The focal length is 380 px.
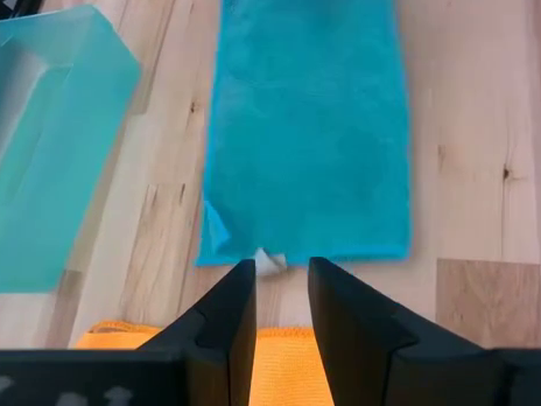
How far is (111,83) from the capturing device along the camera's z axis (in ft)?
1.128

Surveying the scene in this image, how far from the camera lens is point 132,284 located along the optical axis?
0.959 ft

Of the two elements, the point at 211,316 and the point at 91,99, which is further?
the point at 91,99

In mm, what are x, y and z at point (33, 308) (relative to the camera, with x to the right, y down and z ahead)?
(-214, 95, 323)

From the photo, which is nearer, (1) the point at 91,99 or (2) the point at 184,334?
(2) the point at 184,334

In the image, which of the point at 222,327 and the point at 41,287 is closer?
the point at 222,327

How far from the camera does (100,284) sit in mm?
304

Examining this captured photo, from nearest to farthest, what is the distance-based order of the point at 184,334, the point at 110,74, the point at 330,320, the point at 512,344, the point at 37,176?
the point at 184,334, the point at 330,320, the point at 512,344, the point at 37,176, the point at 110,74

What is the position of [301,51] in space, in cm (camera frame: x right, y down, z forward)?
(2.4, -11.9, 30.0)

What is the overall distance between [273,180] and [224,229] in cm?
5.0

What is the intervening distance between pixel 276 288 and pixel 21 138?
358 mm

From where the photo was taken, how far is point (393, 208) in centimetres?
23.6

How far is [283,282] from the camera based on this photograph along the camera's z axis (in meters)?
0.249

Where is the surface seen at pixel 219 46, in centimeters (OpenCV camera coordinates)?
(-4.6, -14.0, 33.6)

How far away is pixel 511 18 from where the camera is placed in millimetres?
253

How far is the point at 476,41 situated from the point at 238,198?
0.623ft

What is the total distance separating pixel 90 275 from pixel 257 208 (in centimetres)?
16.1

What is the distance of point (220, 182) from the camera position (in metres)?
0.287

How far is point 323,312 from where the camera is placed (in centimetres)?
8.9

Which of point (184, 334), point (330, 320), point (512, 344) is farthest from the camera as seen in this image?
point (512, 344)

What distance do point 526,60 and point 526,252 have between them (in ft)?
0.395

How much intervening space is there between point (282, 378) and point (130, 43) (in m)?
0.366

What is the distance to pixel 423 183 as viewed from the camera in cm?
23.8
